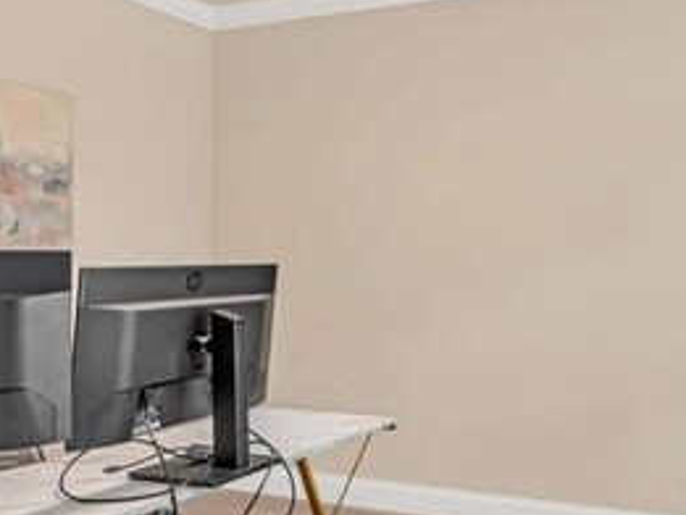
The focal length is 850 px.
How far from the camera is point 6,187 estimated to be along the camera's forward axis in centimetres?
372

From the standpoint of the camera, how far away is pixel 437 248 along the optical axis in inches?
157

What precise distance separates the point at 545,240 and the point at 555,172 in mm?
305

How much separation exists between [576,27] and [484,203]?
87cm

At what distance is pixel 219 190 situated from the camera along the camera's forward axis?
468cm

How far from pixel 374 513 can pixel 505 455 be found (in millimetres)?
719

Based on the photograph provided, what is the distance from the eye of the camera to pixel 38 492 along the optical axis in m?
1.82

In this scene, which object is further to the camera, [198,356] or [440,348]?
[440,348]

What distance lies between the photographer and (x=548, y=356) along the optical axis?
3.67 meters

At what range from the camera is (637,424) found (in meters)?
3.45

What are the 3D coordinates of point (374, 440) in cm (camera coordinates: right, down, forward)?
(17, 90, 414)

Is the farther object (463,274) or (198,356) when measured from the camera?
(463,274)

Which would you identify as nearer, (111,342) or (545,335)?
(111,342)

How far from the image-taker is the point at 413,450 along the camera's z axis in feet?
13.2

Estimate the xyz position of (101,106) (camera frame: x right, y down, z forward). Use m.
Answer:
(-1.09, -0.70, 4.15)

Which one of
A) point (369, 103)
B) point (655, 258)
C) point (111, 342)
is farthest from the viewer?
point (369, 103)

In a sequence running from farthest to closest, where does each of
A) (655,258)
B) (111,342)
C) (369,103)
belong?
(369,103), (655,258), (111,342)

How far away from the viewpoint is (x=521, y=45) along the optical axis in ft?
12.3

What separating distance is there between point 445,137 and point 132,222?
61.6 inches

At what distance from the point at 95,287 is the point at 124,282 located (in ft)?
0.22

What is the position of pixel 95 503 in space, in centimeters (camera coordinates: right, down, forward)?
(-47, 48, 172)

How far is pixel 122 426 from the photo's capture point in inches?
69.5

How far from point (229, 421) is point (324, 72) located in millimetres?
2758
